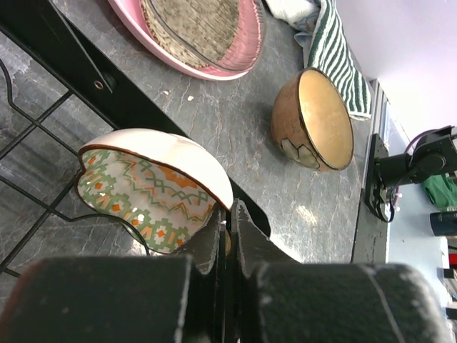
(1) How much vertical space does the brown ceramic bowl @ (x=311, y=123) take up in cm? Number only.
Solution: 6.5
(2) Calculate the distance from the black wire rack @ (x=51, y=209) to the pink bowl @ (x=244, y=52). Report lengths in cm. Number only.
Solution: 25.6
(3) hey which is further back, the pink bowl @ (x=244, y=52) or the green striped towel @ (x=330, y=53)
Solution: green striped towel
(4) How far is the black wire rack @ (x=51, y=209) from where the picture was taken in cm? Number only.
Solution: 15.6
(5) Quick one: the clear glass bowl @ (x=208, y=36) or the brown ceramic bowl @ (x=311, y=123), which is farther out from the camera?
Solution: brown ceramic bowl
